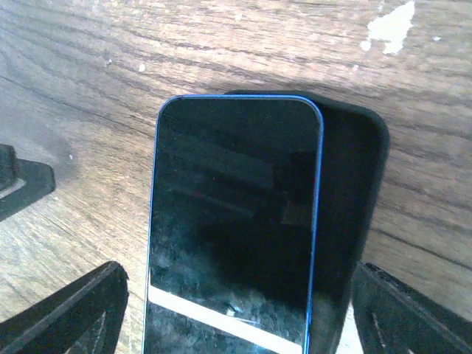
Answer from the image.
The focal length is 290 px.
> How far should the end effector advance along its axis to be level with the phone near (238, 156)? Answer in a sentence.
In the pointing direction, the distance still to close between the jaws and the phone near (238, 156) is 39 millimetres.
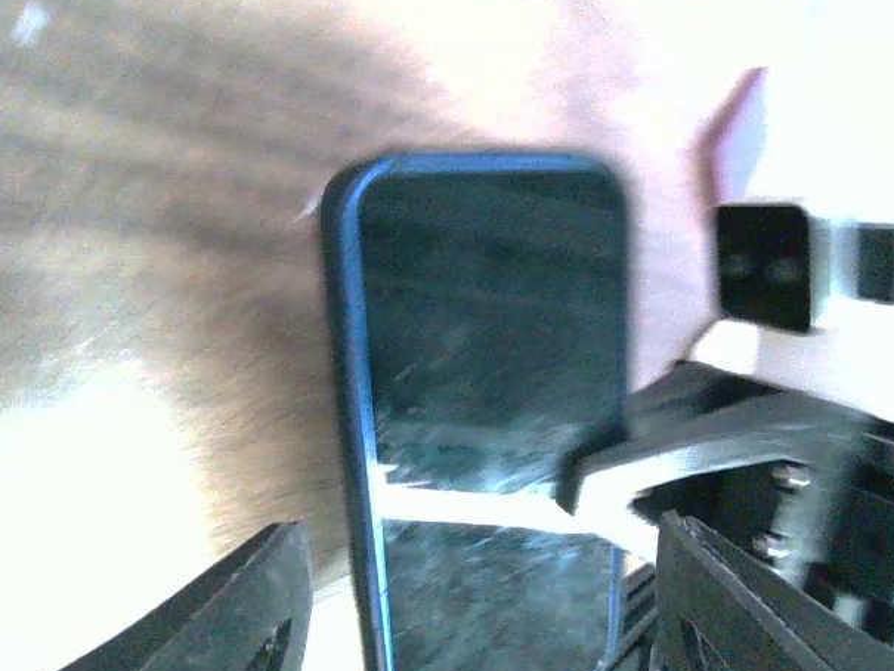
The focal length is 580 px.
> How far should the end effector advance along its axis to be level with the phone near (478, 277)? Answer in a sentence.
In the pointing direction, the distance still to close between the jaws and the phone near (478, 277) is 56 millimetres.
